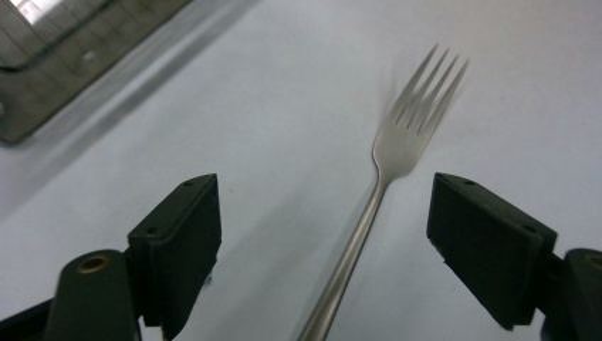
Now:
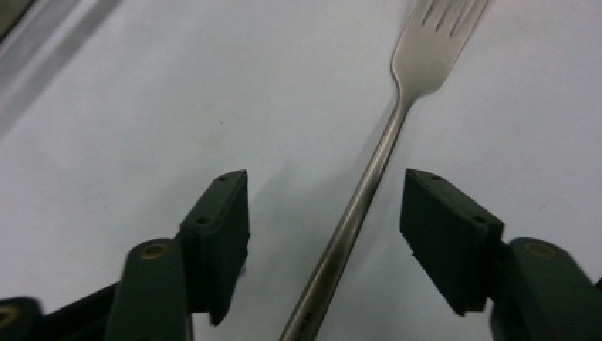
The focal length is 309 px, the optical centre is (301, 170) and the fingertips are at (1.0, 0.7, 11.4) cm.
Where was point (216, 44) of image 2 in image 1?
[231, 127]
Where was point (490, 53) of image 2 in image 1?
[449, 148]
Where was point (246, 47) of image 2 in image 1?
[255, 131]
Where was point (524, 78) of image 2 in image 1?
[477, 168]
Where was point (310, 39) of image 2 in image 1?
[307, 128]
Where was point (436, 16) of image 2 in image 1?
[407, 117]
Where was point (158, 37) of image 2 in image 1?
[184, 118]
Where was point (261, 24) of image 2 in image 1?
[269, 114]
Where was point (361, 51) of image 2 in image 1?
[348, 141]
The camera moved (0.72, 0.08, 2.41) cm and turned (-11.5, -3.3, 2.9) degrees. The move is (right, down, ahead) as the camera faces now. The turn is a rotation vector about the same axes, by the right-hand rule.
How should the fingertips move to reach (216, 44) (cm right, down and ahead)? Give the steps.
Same point in image 1: (231, 127)
Lens distortion: small
Corrected for the turn = (231, 127) rotated by (11.5, 3.3, -2.9) degrees = (243, 65)
Disparity in x = 243 - 216 = 27 px
Pixels from centre = 243 - 301 = -58 px
Depth = (focal length × move right - pixels from centre × move ahead) / disparity = (309 × 0.72 - (-58) × 2.41) / 27 = (222.48 - (-139.78)) / 27 = 362.26 / 27 = 13.4 cm
Right of the camera = (x - centre x) × depth / focal length = (216 - 301) × 13.4 / 309 = -3.7 cm
Down from the camera = (y - centre y) × depth / focal length = (44 - 170) × 13.4 / 309 = -5.5 cm
Offset = (right, down, depth) - fingertips = (-3.7, -5.5, 13.4) - (1.0, 0.7, 11.4) = (-4.7, -6.2, 2.0) cm
Would closing now pinch that exact spot? no
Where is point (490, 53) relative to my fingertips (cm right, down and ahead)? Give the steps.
Same point in image 1: (449, 148)
Lens distortion: small
Corrected for the turn = (449, 148) rotated by (11.5, 3.3, -2.9) degrees = (475, 74)
Disparity in y = 74 - 53 = 21 px
Pixels from centre = 74 - 170 = -96 px
Depth = (focal length × move down - pixels from centre × move ahead) / disparity = (309 × 0.08 - (-96) × 2.41) / 21 = (24.72 - (-231.36)) / 21 = 256.08 / 21 = 12.2 cm
Right of the camera ≈ 7.6 cm
Down from the camera ≈ -4.7 cm
Offset = (right, down, depth) - fingertips = (7.6, -4.7, 12.2) - (1.0, 0.7, 11.4) = (6.6, -5.4, 0.8) cm
Would closing now pinch that exact spot? no
